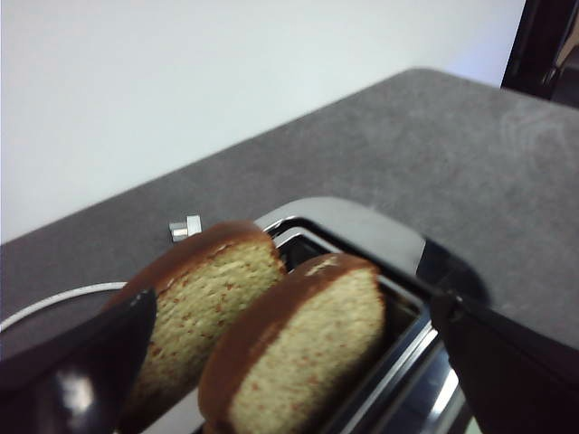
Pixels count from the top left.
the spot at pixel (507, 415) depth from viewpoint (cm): 9.7
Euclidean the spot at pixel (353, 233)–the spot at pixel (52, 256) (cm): 41.0
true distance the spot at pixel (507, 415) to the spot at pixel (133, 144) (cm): 58.2
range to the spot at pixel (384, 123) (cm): 78.2
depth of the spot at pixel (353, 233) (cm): 26.5
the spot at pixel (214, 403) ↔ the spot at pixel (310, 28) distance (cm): 70.0
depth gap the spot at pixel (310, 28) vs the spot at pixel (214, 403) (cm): 57.0
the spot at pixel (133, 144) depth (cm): 58.4
